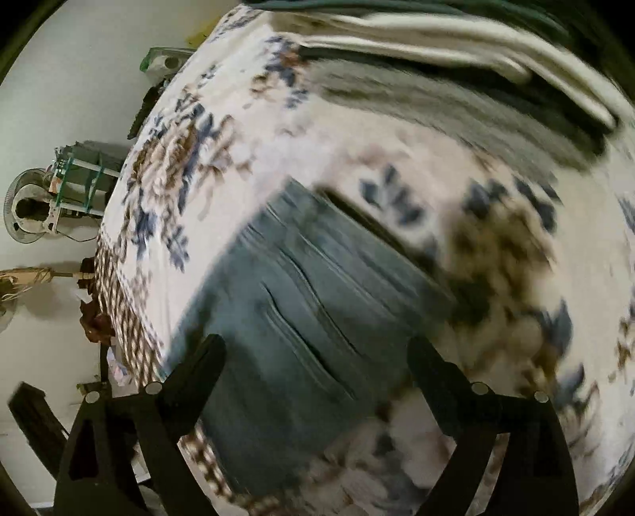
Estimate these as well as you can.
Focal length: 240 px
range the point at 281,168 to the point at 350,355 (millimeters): 203
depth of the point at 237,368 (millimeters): 253
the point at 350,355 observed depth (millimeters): 203
